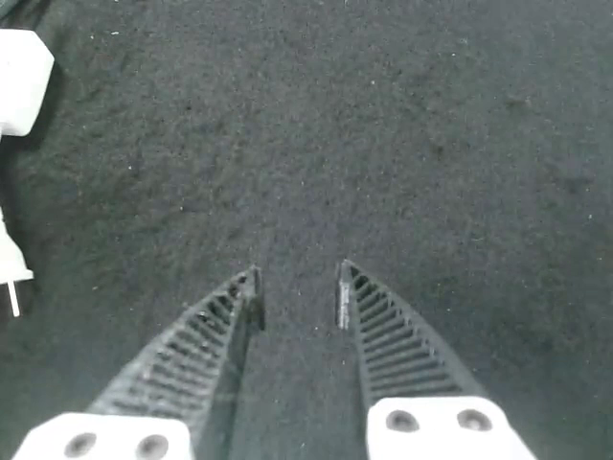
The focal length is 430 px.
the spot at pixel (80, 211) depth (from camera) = 201 mm
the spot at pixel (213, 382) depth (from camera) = 87 mm
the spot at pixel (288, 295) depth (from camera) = 190 mm
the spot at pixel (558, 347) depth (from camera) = 186 mm
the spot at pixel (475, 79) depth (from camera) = 226 mm
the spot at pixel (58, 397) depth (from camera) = 177 mm
